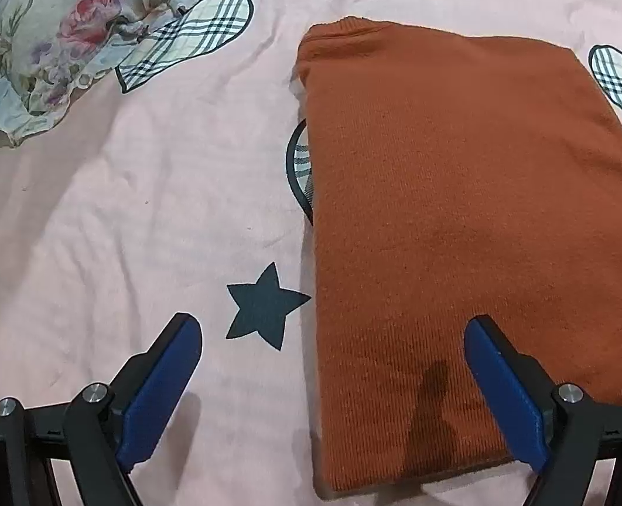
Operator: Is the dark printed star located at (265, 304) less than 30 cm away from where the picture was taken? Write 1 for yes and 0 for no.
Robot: 1
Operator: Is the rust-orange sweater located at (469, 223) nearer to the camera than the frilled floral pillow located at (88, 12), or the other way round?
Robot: The rust-orange sweater is closest.
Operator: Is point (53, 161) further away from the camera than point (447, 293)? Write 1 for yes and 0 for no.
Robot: 1
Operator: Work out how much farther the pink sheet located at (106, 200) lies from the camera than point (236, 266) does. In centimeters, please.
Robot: I'd say 3.9 cm.
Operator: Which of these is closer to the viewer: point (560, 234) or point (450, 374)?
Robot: Point (450, 374), I think.
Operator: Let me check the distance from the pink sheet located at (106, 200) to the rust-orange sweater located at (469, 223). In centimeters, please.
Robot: Around 24.5 cm.
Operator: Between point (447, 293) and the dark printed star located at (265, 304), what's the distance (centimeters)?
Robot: approx 9.2 cm
